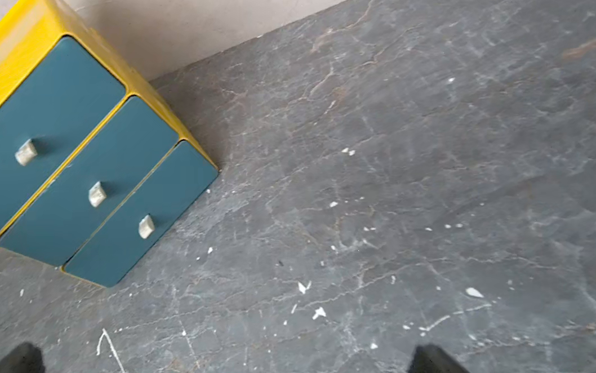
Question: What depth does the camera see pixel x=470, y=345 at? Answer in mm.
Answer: 284 mm.

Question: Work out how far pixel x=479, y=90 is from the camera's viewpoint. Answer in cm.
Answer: 35.6 cm.

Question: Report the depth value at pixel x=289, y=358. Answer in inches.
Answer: 12.7 in.

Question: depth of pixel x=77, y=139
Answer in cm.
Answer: 30.6 cm.

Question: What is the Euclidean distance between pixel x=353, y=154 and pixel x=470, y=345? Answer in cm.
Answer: 16.8 cm.

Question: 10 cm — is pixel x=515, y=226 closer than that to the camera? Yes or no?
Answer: No.

